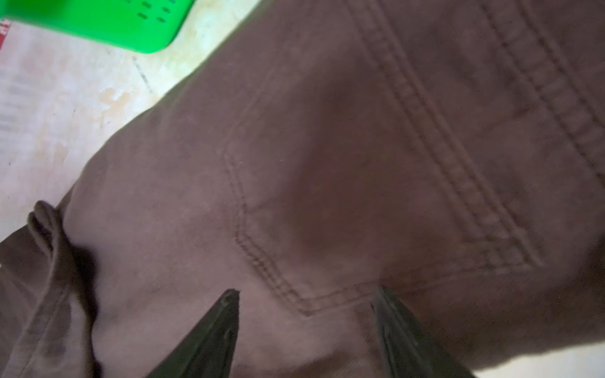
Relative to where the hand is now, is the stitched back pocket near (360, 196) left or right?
right

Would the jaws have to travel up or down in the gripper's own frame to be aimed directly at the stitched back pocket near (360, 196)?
up

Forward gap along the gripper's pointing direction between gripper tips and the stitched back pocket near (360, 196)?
1.3 in

